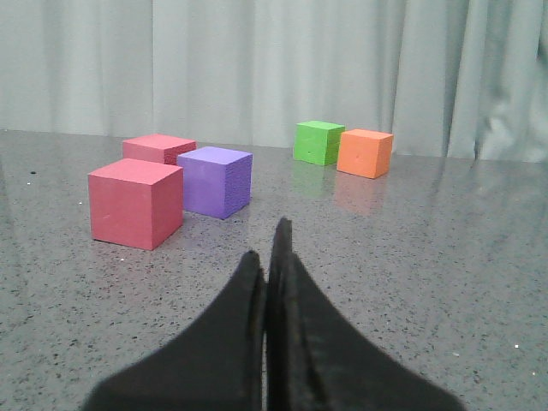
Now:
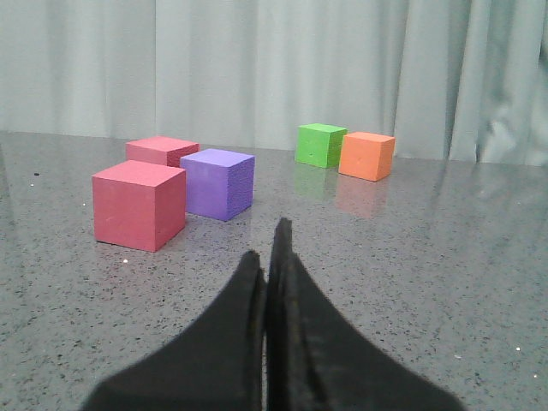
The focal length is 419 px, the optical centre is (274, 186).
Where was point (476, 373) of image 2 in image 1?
[475, 371]
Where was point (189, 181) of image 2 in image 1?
[186, 179]
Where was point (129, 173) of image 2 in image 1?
[126, 171]
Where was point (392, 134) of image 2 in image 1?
[390, 131]
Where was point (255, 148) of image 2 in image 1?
[253, 146]
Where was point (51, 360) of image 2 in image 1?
[47, 359]
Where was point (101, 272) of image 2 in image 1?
[98, 271]
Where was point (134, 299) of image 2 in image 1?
[131, 297]
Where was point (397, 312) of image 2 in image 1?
[395, 310]
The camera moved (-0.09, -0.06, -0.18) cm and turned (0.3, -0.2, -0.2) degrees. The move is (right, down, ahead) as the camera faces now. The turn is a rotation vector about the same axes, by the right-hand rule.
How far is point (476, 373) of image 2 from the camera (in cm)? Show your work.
In image 1: (475, 371)
Lens distortion: small
Without the rotation = (475, 371) rotated by (-0.3, 0.2, 0.2) degrees = (477, 375)
Shift in y = 375 - 373 = 2 px, too small to triangulate
Depth: about 24.8 cm
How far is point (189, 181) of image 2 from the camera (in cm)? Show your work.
In image 1: (186, 179)
Lens distortion: small
Without the rotation = (186, 179) rotated by (-0.3, 0.2, 0.2) degrees = (188, 181)
Shift in x = 188 - 189 = -1 px, too small to triangulate
Depth: about 44.4 cm
